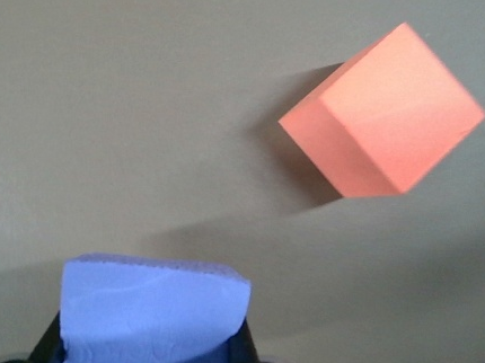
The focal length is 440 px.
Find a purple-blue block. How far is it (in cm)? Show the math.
Location: (146, 322)
Opposite edges: (66, 349), (227, 361)
Apparent size = √((227 − 66)² + (361 − 349)²) = 161 px
Physical size ≈ 4.7 cm
Depth = focal length × physical size ÷ apparent size = 440 × 4.7 ÷ 161 = 12.8 cm
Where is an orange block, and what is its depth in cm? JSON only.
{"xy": [389, 114], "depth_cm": 20.6}
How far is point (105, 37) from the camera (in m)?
0.253
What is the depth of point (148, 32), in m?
0.255
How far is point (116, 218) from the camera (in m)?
0.248
